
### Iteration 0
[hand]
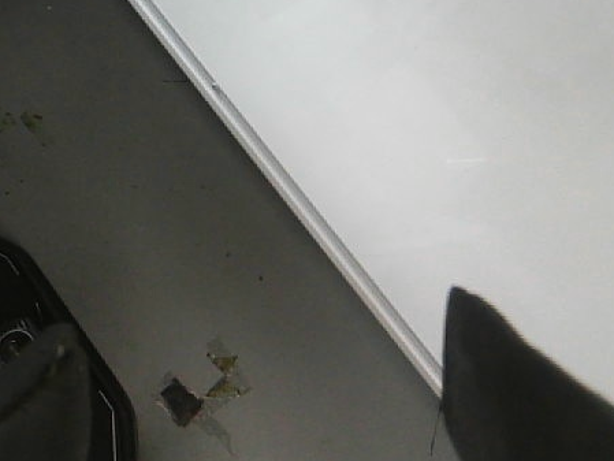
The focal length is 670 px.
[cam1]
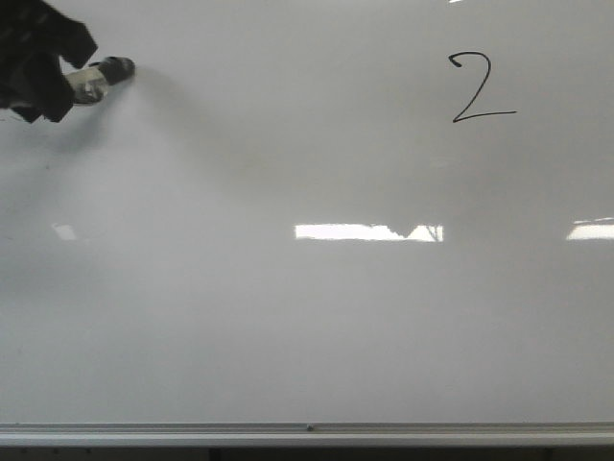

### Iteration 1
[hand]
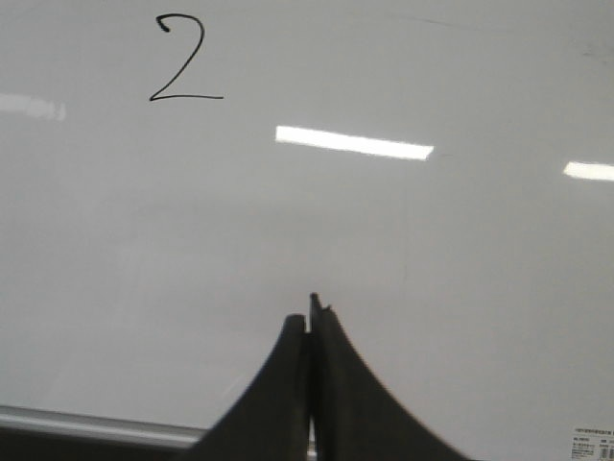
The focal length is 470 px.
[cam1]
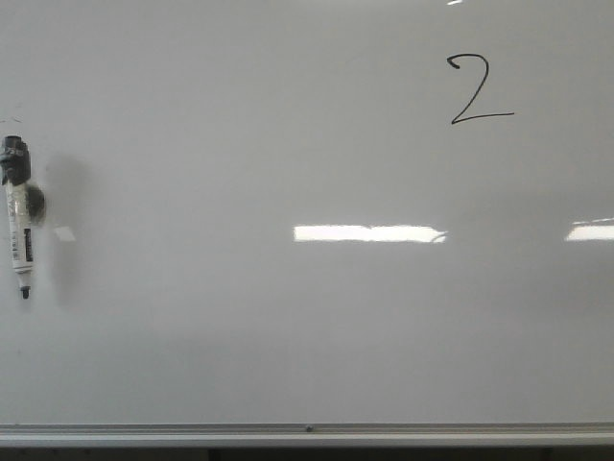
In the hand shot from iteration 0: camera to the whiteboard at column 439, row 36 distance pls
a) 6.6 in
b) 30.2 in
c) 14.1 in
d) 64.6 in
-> c
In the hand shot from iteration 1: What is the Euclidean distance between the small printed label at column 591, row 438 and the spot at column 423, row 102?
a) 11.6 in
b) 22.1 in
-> a
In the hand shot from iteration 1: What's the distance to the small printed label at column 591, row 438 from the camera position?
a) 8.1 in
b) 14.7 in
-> b
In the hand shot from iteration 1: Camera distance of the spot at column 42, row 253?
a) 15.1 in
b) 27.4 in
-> a
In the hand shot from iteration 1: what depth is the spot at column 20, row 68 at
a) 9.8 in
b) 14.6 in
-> b
